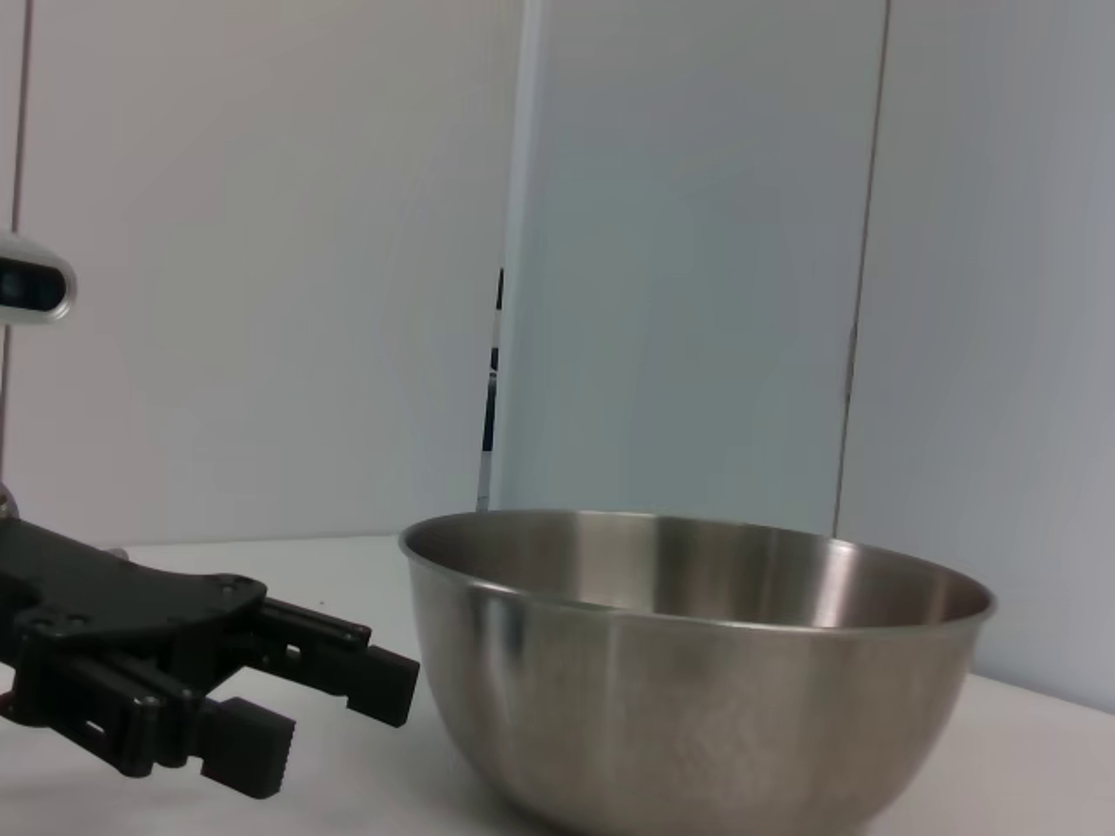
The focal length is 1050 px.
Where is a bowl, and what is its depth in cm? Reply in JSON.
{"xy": [645, 674], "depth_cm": 31.9}
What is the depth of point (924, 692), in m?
0.337
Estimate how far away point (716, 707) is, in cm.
31.7
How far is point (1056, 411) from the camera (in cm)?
60.9
